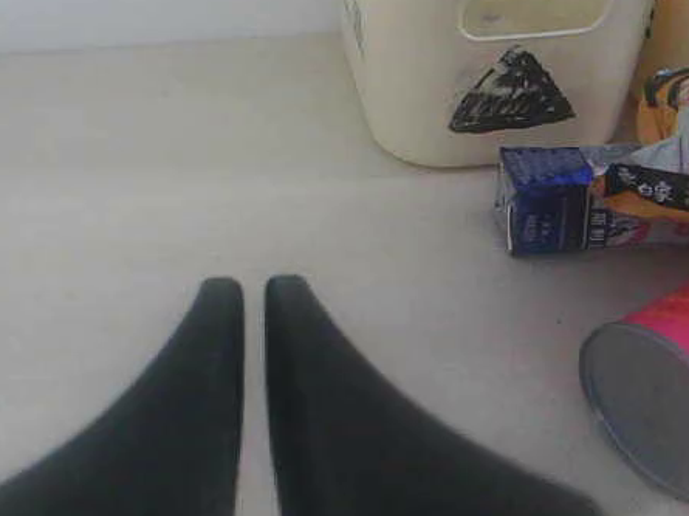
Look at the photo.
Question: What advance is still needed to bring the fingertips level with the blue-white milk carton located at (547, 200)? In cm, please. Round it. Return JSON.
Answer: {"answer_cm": 25}

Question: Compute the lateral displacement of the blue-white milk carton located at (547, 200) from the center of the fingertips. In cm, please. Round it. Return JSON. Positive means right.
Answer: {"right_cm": 15}

